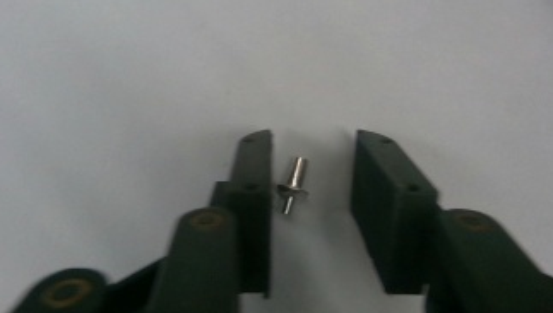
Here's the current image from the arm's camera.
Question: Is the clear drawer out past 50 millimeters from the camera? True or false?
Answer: No clear drawer in view, so I can't say.

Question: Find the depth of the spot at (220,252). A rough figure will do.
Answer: 62 millimeters.

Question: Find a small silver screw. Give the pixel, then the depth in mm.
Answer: (291,187), 108 millimeters

